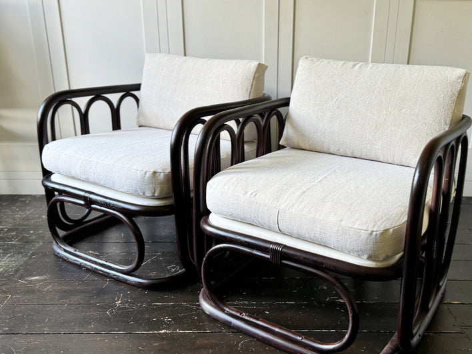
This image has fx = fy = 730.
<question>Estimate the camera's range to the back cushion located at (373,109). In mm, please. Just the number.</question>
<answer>2211</answer>
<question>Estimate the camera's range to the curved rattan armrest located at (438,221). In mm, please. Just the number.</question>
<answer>1918</answer>
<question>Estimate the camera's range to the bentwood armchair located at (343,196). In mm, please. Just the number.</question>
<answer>1913</answer>
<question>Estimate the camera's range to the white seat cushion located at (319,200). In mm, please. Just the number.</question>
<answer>1902</answer>
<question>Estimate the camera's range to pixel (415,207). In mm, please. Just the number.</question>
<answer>1758</answer>
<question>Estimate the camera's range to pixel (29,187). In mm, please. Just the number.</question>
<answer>3145</answer>
